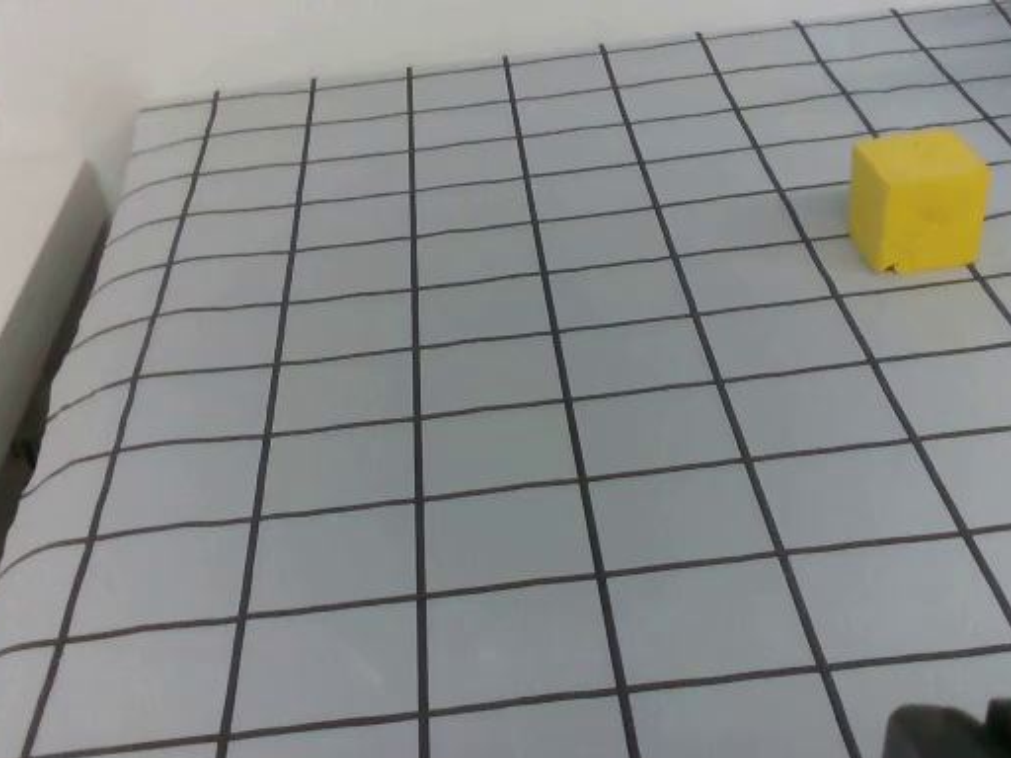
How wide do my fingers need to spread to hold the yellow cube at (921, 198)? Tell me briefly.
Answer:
The width of the yellow cube at (921, 198) is 4.8 cm.
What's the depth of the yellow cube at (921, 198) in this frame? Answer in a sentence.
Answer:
Judging by eye, the yellow cube at (921, 198) is 42.4 cm from the camera.
